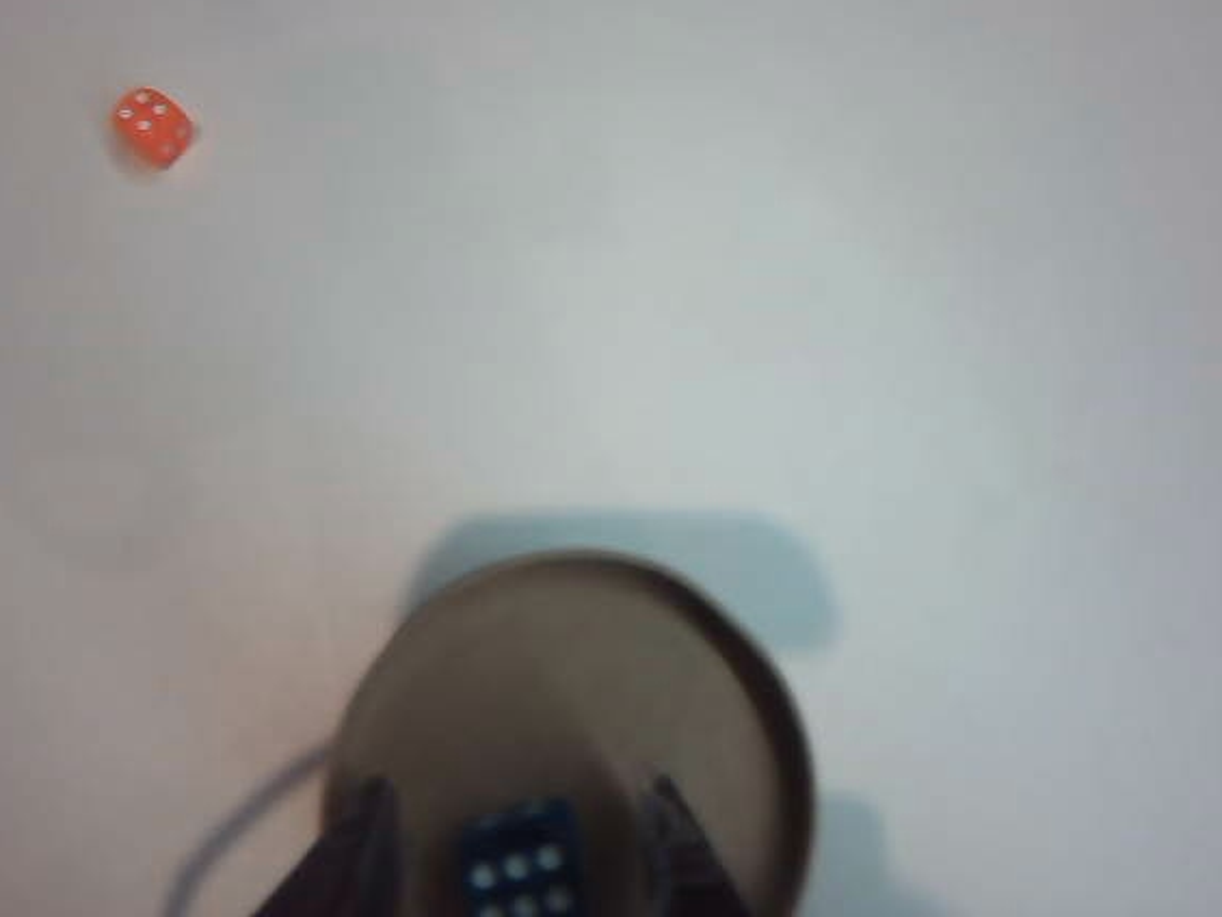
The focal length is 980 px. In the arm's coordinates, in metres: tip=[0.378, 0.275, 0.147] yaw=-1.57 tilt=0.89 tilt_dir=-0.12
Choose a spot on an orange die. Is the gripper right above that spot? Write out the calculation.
Orange die: at (152, 122)
Spot straight below the gripper: (499, 756)
Error right in the image ~ -0.080 m
Error up in the image ~ 0.125 m
Image right, in the arm's axes = (cos(yaw), sin(yaw)) = (cos(-1.57), sin(-1.57)) = (0.001, -1.000)
Image up, in the arm's axes = (-sin(yaw), cos(yaw)) = (1.000, 0.001)
Move = error right * image right + error up * image up = -0.080 * (0.001, -1.000) + 0.125 * (1.000, 0.001) = (0.125, 0.080) m
Goal = tip + move = (0.378, 0.275) + (0.125, 0.080) = (0.503, 0.355) m
Length of the move = sqrt(0.125**2 + 0.080**2) = 0.148 m
Lined up (within 0.02 m)? 0.148 >= 0.02, so no
